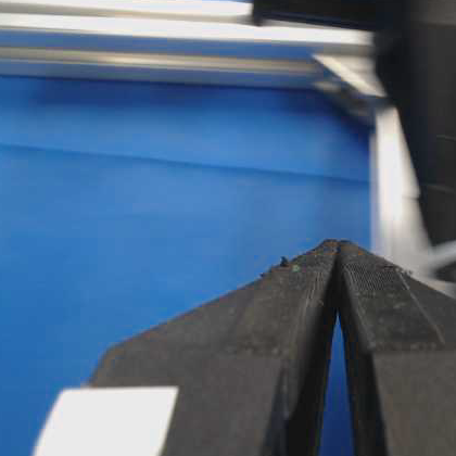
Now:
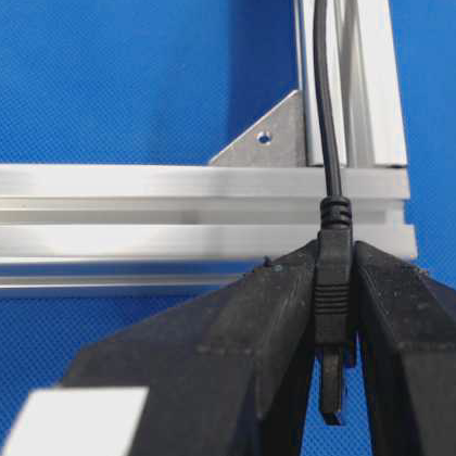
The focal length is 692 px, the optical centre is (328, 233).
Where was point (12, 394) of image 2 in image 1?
out of view
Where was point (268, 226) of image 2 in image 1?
out of view
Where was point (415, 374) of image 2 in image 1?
on the gripper
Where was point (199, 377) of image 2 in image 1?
on the gripper
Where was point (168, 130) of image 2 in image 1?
out of view
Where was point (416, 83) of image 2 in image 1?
out of view
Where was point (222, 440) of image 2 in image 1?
on the gripper
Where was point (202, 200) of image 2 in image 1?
out of view
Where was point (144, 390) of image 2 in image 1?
on the gripper
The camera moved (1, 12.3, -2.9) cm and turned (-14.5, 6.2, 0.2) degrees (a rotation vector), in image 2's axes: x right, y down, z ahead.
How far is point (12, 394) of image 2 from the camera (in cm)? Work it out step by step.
Match in image 1: out of view, so can't triangulate
Depth by eye: about 19.0 cm
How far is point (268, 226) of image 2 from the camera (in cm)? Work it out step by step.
Match in image 1: out of view, so can't triangulate
Depth by eye: about 19.7 cm
